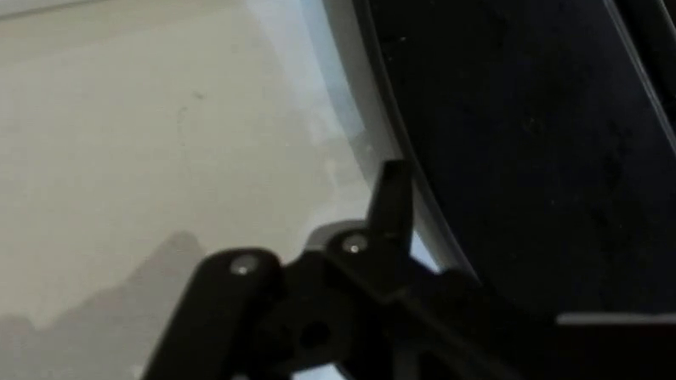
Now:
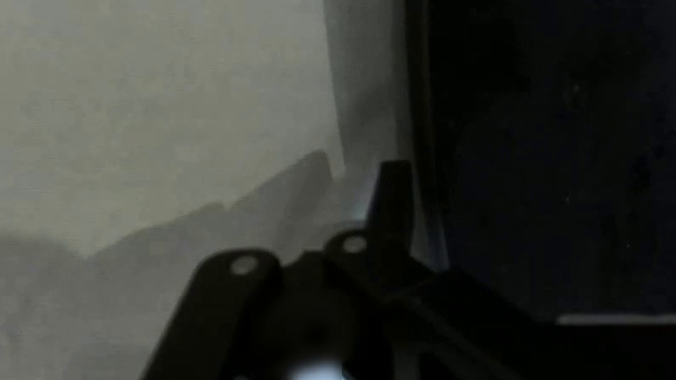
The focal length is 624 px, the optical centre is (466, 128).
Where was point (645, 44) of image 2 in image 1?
[578, 73]
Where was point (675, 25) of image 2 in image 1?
[598, 52]
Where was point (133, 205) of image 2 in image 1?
[268, 241]
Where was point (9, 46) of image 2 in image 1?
[196, 171]
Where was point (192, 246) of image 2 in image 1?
hidden
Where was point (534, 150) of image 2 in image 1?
[512, 171]
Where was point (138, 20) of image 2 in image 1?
[245, 145]
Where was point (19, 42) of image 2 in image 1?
[199, 169]
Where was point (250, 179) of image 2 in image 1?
[324, 219]
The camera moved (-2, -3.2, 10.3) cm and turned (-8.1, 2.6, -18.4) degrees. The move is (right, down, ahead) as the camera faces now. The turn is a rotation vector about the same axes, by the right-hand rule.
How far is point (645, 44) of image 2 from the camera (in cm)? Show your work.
Same point in image 1: (578, 73)
Lens distortion: small
Without the rotation = (578, 73) rotated by (8.1, -2.6, 18.4) degrees = (577, 19)
Shift in x = 577 − 645 = -68 px
Pixels from centre = 577 − 466 = 111 px
Depth = (focal length × move right − pixels from centre × move ahead) ÷ shift = (624 × (-2) − 111 × 10.3) ÷ (-68) = (-1248 − 1143.3) ÷ (-68) = -2391.3 ÷ (-68) = 35.2 cm
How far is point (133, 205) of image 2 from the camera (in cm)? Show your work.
Same point in image 1: (268, 241)
Lens distortion: small
Without the rotation = (268, 241) rotated by (8.1, -2.6, 18.4) degrees = (227, 81)
Shift in y = 81 − 205 = -124 px
Pixels from centre = 81 − 128 = -47 px
Depth = (focal length × move down − pixels from centre × move ahead) ÷ shift = (624 × (-3.2) − (-47) × 10.3) ÷ (-124) = (-1996.8 − (-484.1)) ÷ (-124) = -1512.7 ÷ (-124) = 12.2 cm
